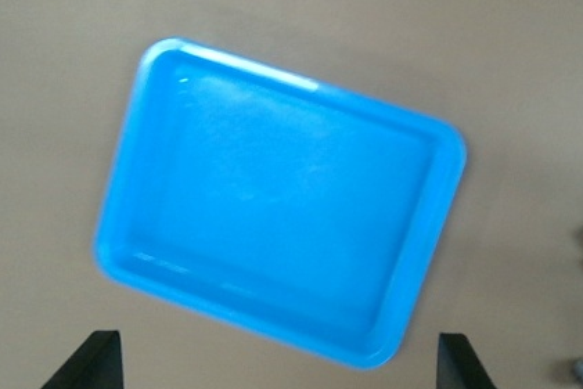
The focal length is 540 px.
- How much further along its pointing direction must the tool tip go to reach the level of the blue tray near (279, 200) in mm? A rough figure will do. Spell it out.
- three hundred ninety-nine millimetres
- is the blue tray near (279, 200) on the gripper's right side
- no
